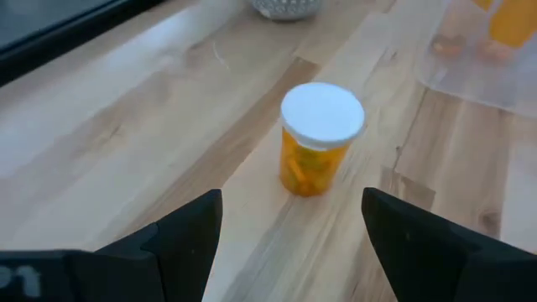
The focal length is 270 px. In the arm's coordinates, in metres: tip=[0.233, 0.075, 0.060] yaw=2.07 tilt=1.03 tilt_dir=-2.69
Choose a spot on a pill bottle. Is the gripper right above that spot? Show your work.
Pill bottle: pixel (323, 114)
Going straight down, the gripper lands at: (277, 265)
Gap right in the image ≈ 0.021 m
Gap up in the image ≈ 0.061 m
Image right, in the arm's axes = (cos(yaw), sin(yaw)) = (cos(2.07), sin(2.07)) = (-0.479, 0.878)
Image up, in the arm's axes = (-sin(yaw), cos(yaw)) = (-0.878, -0.479)
Move = gap right × image right + gap up × image up = 0.021 × (-0.479, 0.878) + 0.061 × (-0.878, -0.479) = (-0.064, -0.011) m
New position = tip + move = (0.233, 0.075) + (-0.064, -0.011) = (0.169, 0.064) m
Length of the move = √((-0.064)² + (-0.011)²) = 0.065 m
Lined up (within 0.02 m)? 0.065 ≥ 0.02, so no
